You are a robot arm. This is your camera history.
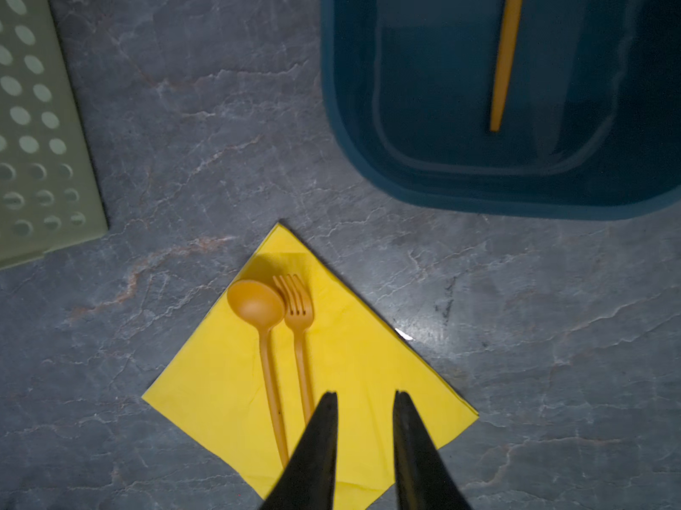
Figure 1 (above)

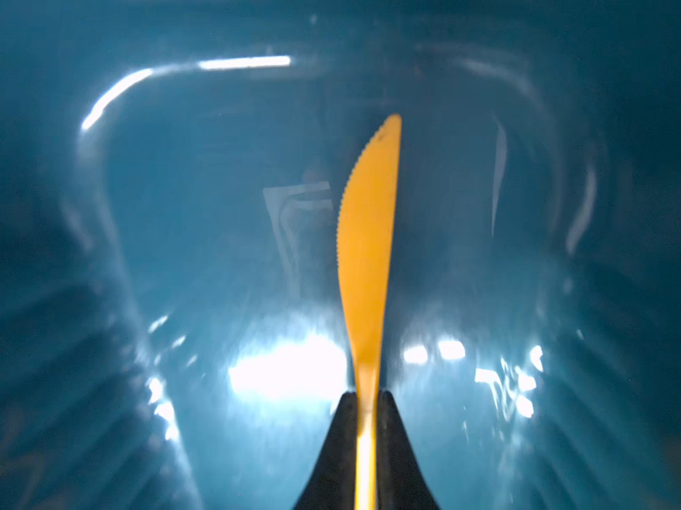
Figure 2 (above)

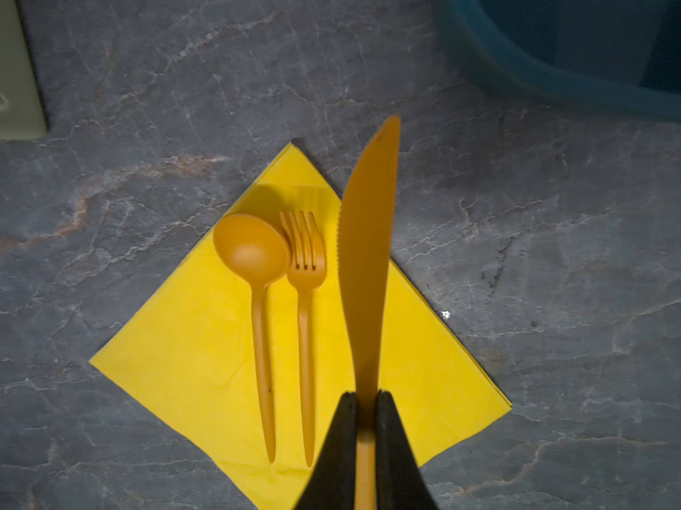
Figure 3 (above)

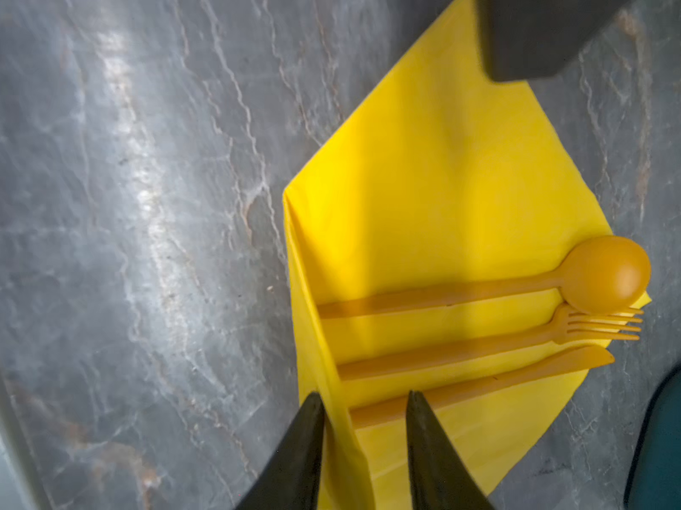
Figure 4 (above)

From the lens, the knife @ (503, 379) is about 150 millimetres away.
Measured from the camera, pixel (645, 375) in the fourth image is 188 millimetres away.
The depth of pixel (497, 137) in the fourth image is 122 millimetres.
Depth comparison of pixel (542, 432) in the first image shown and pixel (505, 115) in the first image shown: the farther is pixel (542, 432) in the first image shown.
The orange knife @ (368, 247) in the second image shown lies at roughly 75 millimetres from the camera.
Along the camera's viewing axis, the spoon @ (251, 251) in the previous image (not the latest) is 159 millimetres out.
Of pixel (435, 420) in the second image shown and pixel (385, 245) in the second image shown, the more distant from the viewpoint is pixel (435, 420) in the second image shown.
